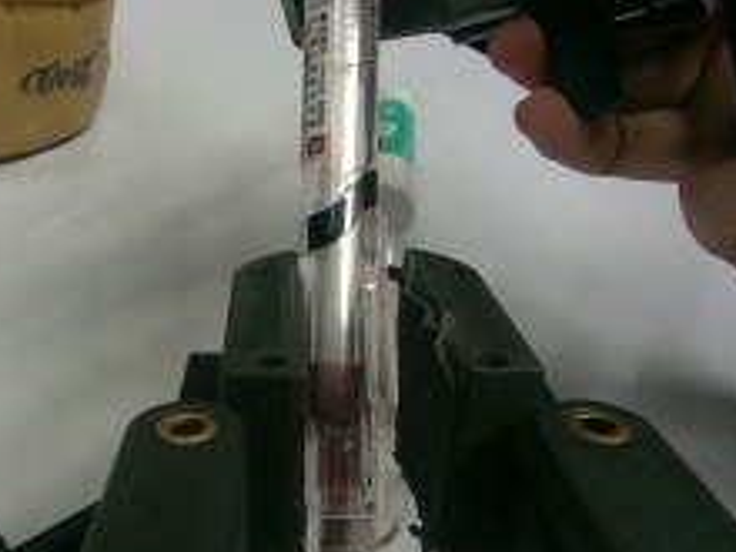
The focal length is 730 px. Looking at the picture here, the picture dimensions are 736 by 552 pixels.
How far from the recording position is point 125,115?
29.7cm

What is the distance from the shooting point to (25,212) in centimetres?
23.0

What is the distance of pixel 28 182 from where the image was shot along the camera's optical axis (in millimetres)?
242

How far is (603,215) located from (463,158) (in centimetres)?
7.7

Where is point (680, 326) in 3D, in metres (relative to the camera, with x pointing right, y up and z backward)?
(0.133, -0.022, -0.329)

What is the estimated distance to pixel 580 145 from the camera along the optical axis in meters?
0.21

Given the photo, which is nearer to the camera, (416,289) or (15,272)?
(416,289)

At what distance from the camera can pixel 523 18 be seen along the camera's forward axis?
0.635 feet

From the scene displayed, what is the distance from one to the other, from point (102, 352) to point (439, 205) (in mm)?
180

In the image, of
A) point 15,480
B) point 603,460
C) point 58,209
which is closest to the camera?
point 603,460

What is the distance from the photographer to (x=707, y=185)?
20.0 cm

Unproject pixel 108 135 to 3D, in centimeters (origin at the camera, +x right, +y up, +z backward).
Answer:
(-10.4, 5.6, -28.2)

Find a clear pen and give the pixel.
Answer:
(342,276)

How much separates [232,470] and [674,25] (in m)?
0.20

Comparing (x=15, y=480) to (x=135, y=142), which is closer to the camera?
(x=15, y=480)

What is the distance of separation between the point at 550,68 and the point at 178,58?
21.6 cm

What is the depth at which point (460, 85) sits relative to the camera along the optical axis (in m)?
0.46

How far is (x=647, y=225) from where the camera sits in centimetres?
39.6
